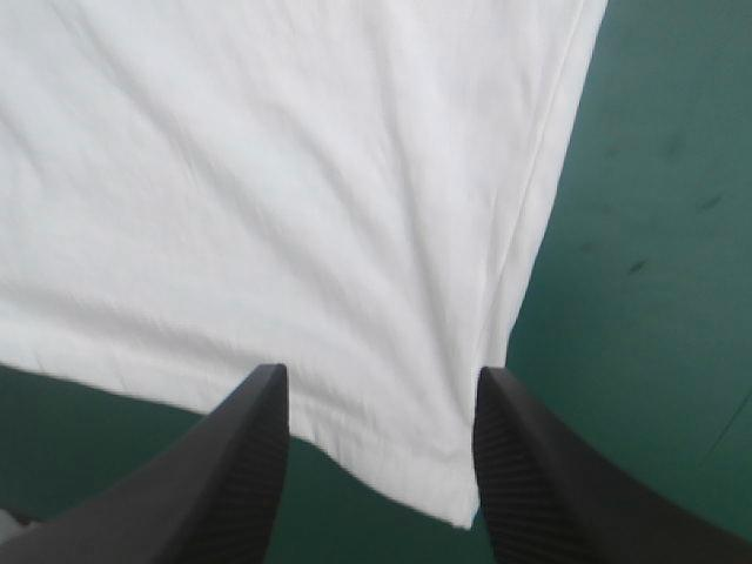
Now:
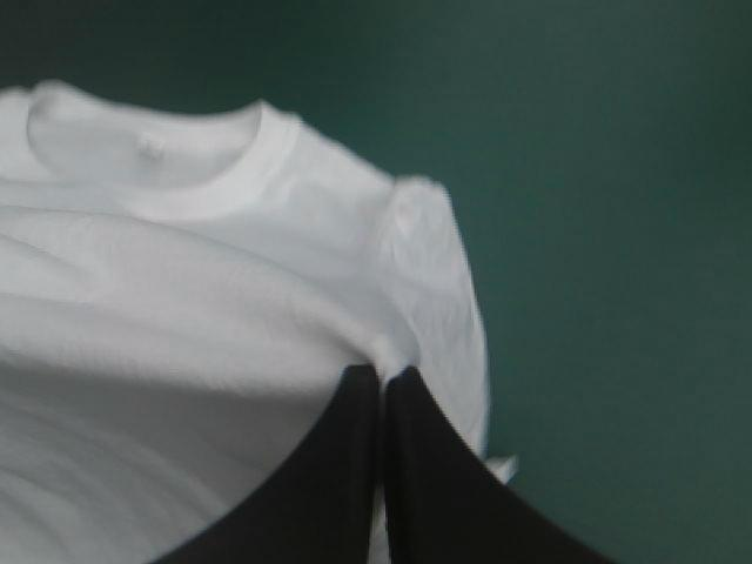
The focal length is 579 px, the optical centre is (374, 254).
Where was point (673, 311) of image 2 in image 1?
out of view
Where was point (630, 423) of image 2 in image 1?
out of view
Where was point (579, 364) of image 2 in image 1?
out of view
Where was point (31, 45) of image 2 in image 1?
out of view
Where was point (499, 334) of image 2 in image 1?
out of view
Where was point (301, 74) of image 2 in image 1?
out of view
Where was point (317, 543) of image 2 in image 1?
on the gripper
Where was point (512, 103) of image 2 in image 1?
out of view
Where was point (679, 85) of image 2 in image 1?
out of view
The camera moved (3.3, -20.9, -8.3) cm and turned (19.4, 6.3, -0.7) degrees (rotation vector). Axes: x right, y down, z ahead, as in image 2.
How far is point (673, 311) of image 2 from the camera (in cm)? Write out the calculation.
Match in image 1: out of view, so can't triangulate
Estimated depth: about 34.6 cm
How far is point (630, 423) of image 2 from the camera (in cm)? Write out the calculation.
Match in image 1: out of view, so can't triangulate
Estimated depth: about 33.6 cm
